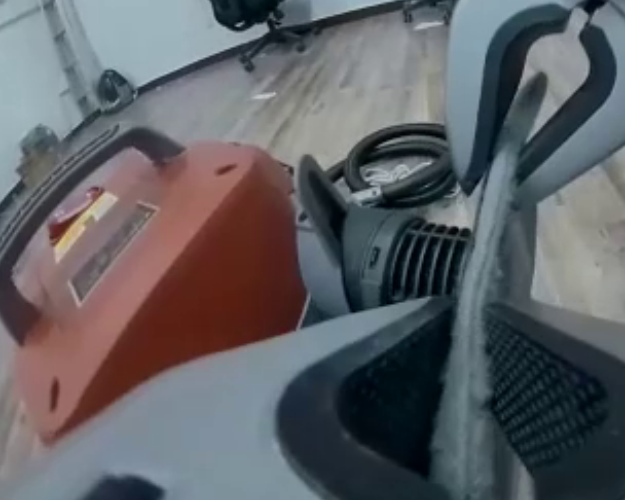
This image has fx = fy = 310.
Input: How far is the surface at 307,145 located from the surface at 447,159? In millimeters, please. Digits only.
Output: 592
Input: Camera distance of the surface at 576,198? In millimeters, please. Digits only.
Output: 474
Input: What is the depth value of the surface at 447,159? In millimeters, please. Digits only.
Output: 581
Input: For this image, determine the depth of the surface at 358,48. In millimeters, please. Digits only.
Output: 1574
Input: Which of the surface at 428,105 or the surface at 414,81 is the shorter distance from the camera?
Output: surface at 428,105
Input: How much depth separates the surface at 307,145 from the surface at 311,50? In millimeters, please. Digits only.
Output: 826
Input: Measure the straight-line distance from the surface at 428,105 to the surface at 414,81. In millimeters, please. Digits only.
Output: 239
